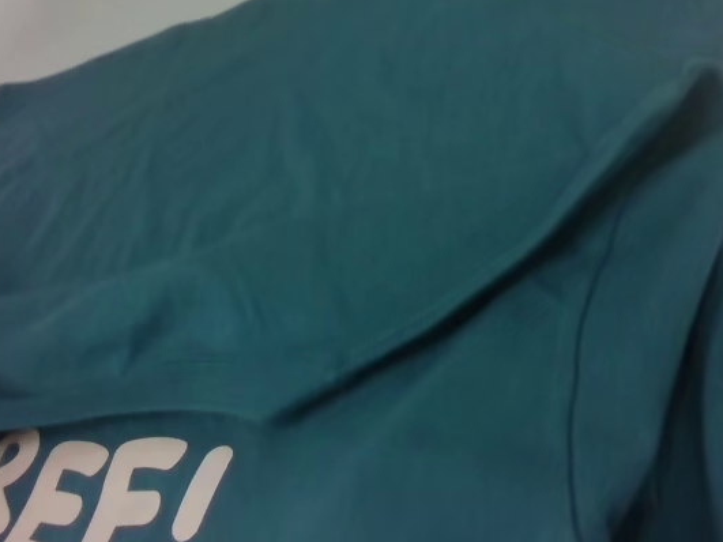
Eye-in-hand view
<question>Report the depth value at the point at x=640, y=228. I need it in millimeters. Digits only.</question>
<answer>282</answer>
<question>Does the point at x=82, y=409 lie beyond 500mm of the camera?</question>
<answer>no</answer>
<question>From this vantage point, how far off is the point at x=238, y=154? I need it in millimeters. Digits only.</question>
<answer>444</answer>
